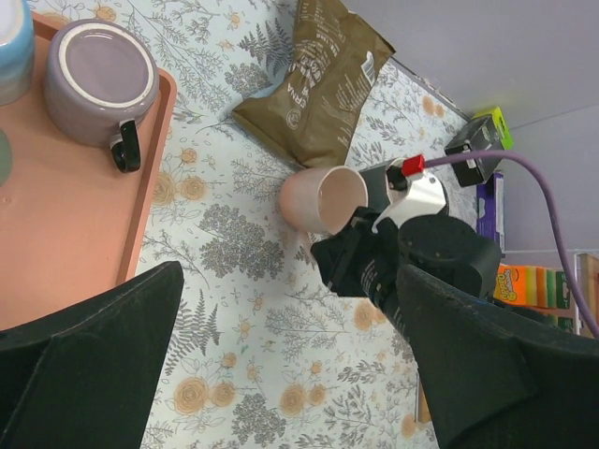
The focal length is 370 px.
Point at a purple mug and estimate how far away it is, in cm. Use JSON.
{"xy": [100, 84], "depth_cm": 29.3}
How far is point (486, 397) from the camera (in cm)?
8.2
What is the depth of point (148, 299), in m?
0.116
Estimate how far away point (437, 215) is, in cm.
29.0
